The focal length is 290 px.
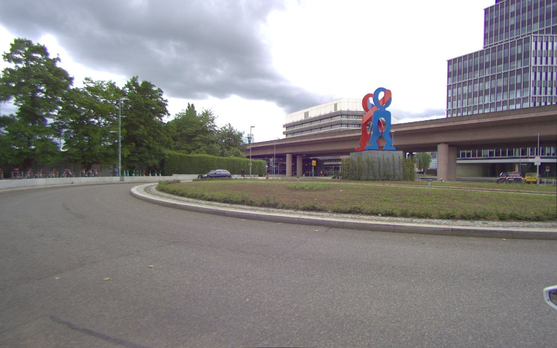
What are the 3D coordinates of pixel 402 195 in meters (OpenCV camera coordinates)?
(4.77, 0.73, 11.19)

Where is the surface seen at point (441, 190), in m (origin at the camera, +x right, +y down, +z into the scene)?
(7.40, 0.62, 13.10)

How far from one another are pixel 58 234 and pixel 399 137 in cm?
6875

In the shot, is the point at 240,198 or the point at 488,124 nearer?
the point at 240,198

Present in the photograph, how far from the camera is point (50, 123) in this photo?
1387 inches

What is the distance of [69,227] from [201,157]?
47.5m

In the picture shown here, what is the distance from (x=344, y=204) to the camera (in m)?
9.93

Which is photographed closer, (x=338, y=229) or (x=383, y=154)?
(x=338, y=229)

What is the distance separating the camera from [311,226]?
7442 mm

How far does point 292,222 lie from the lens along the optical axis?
7.75 m

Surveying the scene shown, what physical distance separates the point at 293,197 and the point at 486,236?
21.4 ft

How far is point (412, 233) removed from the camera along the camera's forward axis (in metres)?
6.68

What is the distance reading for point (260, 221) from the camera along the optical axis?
8.10 metres

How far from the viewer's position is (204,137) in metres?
62.9

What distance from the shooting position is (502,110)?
48.3m

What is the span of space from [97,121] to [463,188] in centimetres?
4385

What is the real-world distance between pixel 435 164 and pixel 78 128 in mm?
63063

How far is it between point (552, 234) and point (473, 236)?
170 cm

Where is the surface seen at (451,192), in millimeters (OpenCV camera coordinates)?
(7227, 659, 12081)

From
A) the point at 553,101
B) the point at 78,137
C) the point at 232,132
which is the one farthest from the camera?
the point at 232,132

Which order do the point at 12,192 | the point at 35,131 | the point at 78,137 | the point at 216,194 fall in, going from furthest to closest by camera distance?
the point at 78,137, the point at 35,131, the point at 12,192, the point at 216,194

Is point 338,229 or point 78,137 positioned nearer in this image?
point 338,229

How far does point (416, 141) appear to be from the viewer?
63.6 m
